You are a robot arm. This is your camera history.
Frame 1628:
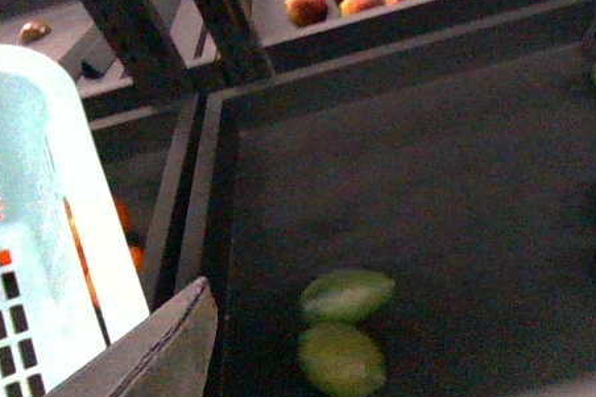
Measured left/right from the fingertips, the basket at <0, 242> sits 0.278 m to the left.
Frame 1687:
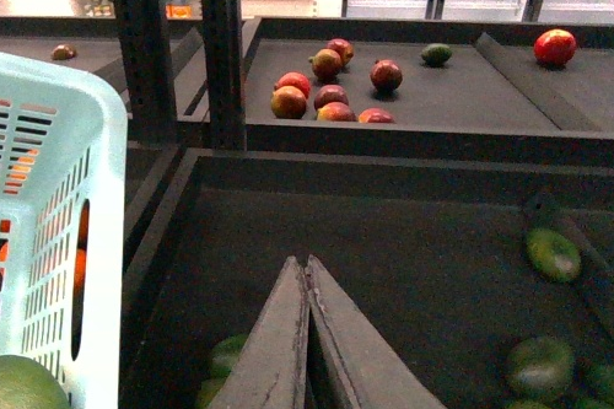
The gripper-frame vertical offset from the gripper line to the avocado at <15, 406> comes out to 0.184 m down.
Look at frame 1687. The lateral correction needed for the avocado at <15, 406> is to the left.
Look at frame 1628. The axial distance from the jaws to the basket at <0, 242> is 0.223 m.
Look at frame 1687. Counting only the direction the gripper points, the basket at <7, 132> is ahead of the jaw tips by 0.249 m.
